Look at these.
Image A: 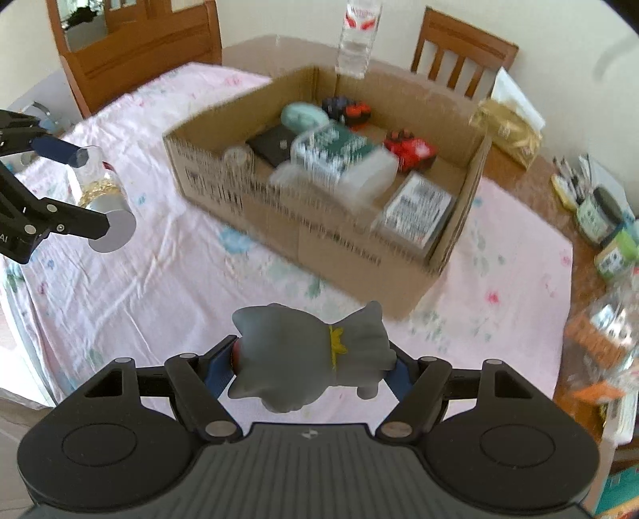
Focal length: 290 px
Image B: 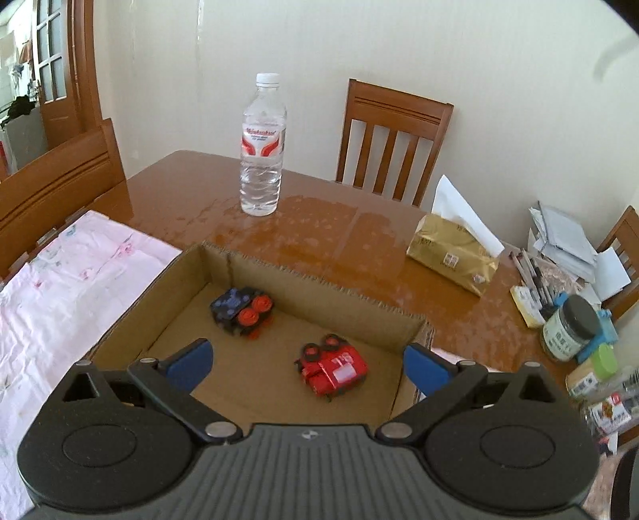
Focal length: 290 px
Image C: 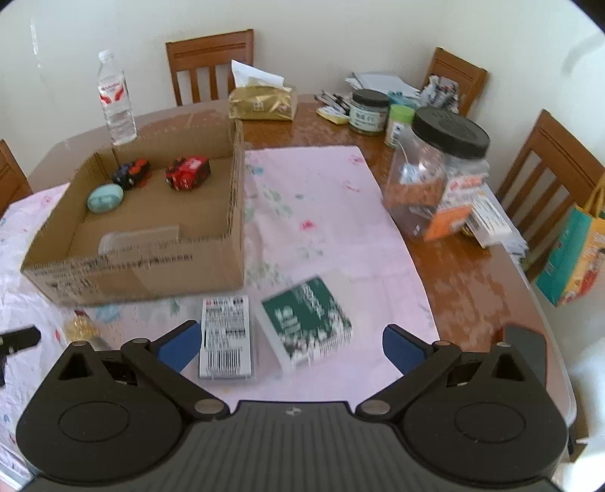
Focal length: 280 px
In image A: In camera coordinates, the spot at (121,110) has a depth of 374 millimetres.
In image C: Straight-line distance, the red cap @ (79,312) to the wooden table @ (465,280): 420 millimetres.
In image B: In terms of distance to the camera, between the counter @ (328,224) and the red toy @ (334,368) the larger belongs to the counter.
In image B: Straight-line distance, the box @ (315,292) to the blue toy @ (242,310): 74 millimetres.
